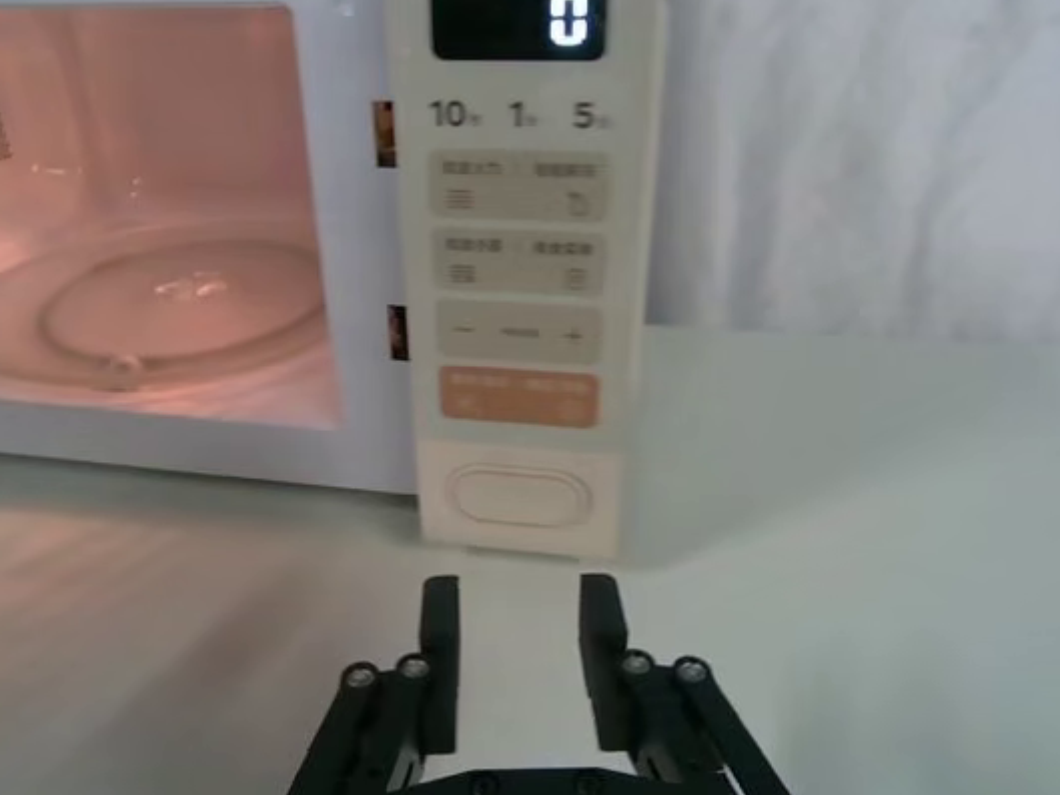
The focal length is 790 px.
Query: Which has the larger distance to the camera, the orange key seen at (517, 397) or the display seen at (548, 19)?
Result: the orange key
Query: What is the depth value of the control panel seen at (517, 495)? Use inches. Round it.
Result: 12 inches
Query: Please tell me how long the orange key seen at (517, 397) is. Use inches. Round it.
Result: 2 inches
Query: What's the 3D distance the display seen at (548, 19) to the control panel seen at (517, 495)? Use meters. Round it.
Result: 0.17 meters
